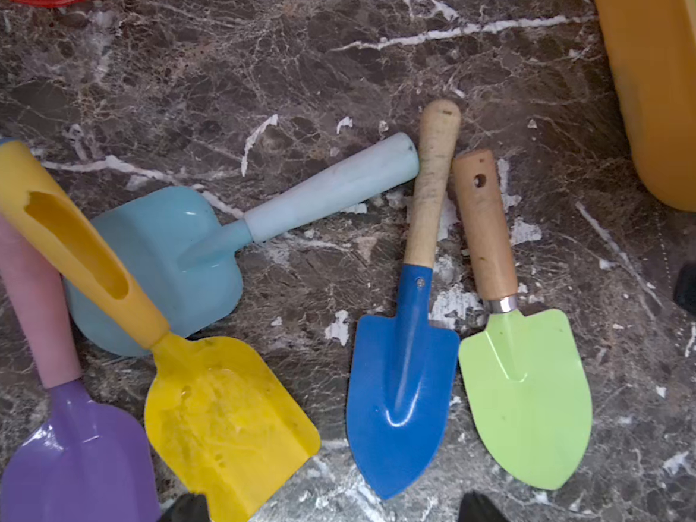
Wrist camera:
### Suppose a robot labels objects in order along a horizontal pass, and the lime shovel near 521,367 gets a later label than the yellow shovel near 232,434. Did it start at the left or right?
left

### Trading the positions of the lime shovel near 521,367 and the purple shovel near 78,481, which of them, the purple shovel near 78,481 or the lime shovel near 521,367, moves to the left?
the lime shovel

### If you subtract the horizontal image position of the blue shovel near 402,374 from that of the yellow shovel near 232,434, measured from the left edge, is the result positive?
no

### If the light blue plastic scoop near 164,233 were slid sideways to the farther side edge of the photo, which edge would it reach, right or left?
right

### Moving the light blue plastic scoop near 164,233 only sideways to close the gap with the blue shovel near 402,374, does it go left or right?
right

